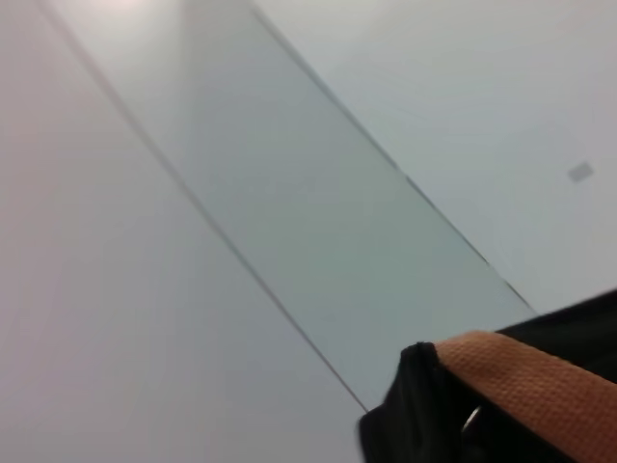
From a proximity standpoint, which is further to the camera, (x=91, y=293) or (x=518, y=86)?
(x=518, y=86)

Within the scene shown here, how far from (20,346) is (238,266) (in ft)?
0.828

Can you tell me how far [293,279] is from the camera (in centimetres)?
72.5

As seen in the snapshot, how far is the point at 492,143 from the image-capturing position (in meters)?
0.849

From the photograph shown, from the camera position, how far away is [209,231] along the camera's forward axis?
2.312ft

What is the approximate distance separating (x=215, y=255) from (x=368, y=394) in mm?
242

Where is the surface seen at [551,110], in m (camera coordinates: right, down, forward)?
(0.335, -0.166, 0.797)

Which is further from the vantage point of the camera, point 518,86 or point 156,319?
point 518,86

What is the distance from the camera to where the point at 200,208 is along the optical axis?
0.719 metres

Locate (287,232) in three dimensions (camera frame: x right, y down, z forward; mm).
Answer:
(-19, -2, 759)

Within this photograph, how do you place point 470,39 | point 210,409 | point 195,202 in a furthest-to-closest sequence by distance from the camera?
point 470,39 > point 195,202 > point 210,409

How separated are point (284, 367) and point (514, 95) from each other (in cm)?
48.9

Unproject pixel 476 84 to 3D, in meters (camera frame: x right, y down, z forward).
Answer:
(0.247, -0.213, 0.839)

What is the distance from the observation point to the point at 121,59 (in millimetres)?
778

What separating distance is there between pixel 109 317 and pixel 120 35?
41.3cm

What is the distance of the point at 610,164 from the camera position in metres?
0.776

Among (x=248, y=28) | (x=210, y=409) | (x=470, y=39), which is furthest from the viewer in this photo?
(x=248, y=28)

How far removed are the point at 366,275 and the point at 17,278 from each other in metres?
0.418

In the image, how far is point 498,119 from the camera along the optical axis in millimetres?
836

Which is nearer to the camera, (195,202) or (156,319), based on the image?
(156,319)

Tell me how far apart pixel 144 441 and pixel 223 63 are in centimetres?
54.4

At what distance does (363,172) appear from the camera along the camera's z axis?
888 millimetres

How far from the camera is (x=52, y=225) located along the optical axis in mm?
610
